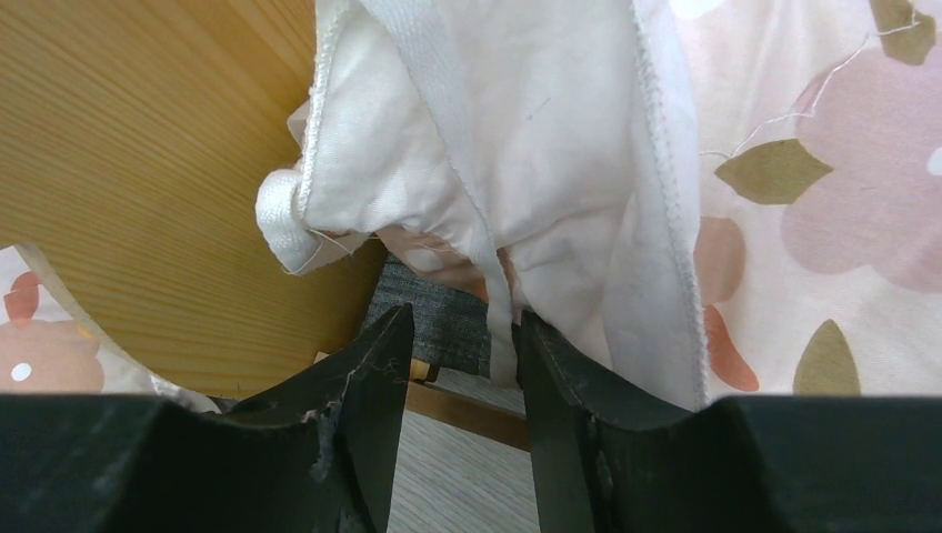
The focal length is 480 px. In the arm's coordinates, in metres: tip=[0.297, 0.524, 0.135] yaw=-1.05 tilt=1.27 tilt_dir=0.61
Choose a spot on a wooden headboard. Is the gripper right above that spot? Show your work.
Wooden headboard: at (154, 86)
Spot straight below the gripper: (493, 346)
Gap right in the picture ≈ -0.045 m
Gap up in the picture ≈ 0.036 m
Picture right, in the arm's axes = (cos(yaw), sin(yaw)) = (cos(-1.05), sin(-1.05)) = (0.498, -0.867)
Picture up, in the arm's axes = (-sin(yaw), cos(yaw)) = (0.867, 0.498)
Move = gap right * picture right + gap up * picture up = -0.045 * (0.498, -0.867) + 0.036 * (0.867, 0.498) = (0.009, 0.057) m
Target = tip + move = (0.297, 0.524) + (0.009, 0.057) = (0.306, 0.581) m
Length of the move = sqrt(0.009^2 + 0.057^2) = 0.058 m
Lined up (within 0.02 m)? 0.058 >= 0.02, so no
